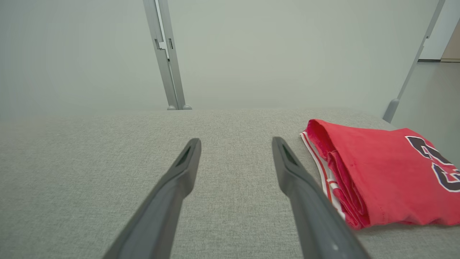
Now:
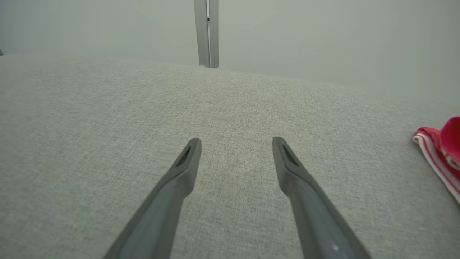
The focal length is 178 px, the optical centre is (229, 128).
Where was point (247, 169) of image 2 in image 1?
[204, 168]
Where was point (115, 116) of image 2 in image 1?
[119, 154]
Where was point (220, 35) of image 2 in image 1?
[182, 81]
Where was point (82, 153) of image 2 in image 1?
[105, 178]
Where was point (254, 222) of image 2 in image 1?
[208, 190]
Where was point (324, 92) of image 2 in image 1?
[254, 116]
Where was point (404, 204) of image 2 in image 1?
hidden
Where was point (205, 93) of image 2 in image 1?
[175, 130]
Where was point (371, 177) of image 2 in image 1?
[270, 159]
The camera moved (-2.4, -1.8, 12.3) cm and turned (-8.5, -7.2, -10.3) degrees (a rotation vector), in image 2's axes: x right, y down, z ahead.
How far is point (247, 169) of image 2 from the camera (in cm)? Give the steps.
Match in image 1: (204, 168)
Lens distortion: small
Without the rotation = (204, 168) rotated by (8.5, 7.2, 10.3) degrees = (223, 138)
Parallax in y = 138 - 169 = -31 px
Pixels from centre = 138 - 128 = 10 px
Depth = (focal length · move down - pixels from centre · move ahead) / parallax = (178 · (-1.8) - 10 · 12.3) / (-31) = (-320.4 - 123) / (-31) = -443.4 / (-31) = 14.3 cm
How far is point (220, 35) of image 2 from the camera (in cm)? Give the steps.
Match in image 1: (182, 81)
Lens distortion: small
Without the rotation = (182, 81) rotated by (8.5, 7.2, 10.3) degrees = (215, 47)
Parallax in y = 47 - 35 = 12 px
Pixels from centre = 47 - 128 = -81 px
Depth = (focal length · move down - pixels from centre · move ahead) / parallax = (178 · (-1.8) - (-81) · 12.3) / 12 = (-320.4 - (-996.3)) / 12 = 675.9 / 12 = 56.3 cm
